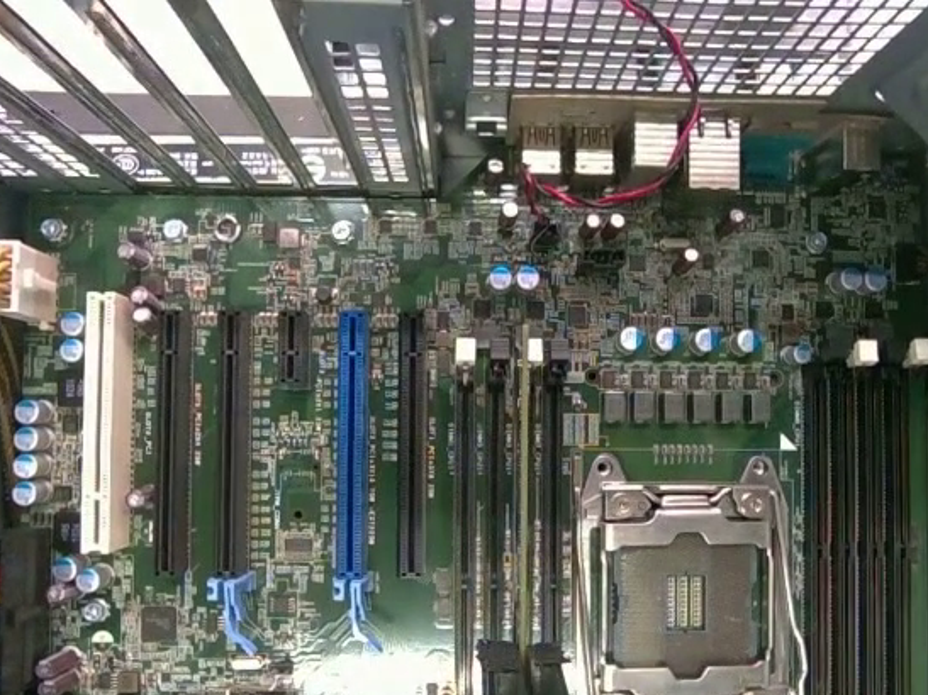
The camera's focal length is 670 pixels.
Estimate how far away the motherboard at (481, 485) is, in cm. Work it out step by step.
True span ≈ 31.8 cm
Edge pixels: (26, 507), (921, 464)
Span in the image = √((921 - 26)² + (507 - 464)²) = 896 px
Depth = focal length × true span / span in the image = 670 × 31.8 / 896 = 23.8 cm
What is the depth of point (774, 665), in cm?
23.5
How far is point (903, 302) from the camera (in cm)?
24.5
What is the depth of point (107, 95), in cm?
16.9
